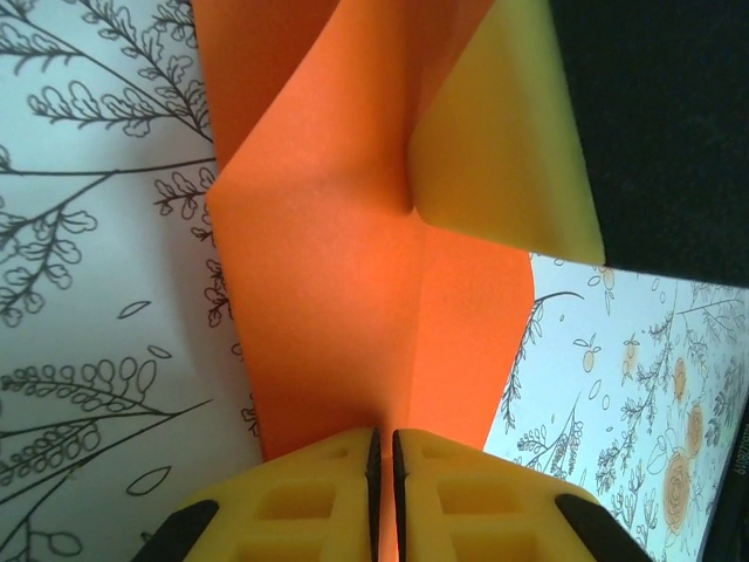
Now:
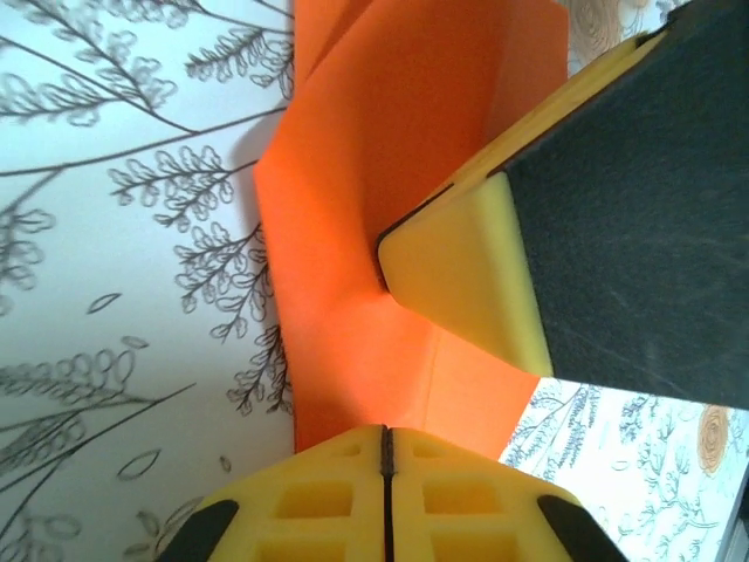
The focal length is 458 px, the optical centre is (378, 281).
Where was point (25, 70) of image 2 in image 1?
[90, 80]
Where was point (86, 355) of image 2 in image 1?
[110, 361]
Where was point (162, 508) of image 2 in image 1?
hidden
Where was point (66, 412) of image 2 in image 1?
[84, 419]
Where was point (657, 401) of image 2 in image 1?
[629, 452]
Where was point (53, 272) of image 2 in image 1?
[90, 273]
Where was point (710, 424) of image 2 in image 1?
[675, 479]
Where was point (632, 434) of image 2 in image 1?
[607, 484]
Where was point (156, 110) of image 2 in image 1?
[203, 129]
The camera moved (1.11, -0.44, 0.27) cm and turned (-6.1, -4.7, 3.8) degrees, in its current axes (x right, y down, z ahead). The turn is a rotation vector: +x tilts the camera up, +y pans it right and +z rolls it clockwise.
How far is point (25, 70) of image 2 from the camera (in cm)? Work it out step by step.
Same point in image 1: (90, 80)
Lens distortion: small
Corrected for the turn = (90, 80) rotated by (6.1, 4.7, -3.8) degrees = (113, 49)
Shift in x = 113 - 25 = 88 px
Pixels from centre = 113 - 378 = -265 px
Depth = (focal length · move right - pixels from centre · move ahead) / shift = (458 · 1.11 - (-265) · 0.27) / 88 = (508.38 - (-71.55)) / 88 = 579.93 / 88 = 6.6 cm
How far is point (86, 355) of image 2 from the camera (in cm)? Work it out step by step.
Same point in image 1: (110, 361)
Lens distortion: small
Corrected for the turn = (110, 361) rotated by (6.1, 4.7, -3.8) degrees = (165, 325)
Shift in x = 165 - 86 = 79 px
Pixels from centre = 165 - 378 = -213 px
Depth = (focal length · move right - pixels from centre · move ahead) / shift = (458 · 1.11 - (-213) · 0.27) / 79 = (508.38 - (-57.51)) / 79 = 565.89 / 79 = 7.2 cm
